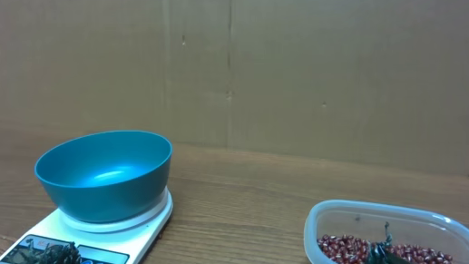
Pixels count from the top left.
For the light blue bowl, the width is 138 millimetres.
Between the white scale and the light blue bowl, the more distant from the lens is the light blue bowl.
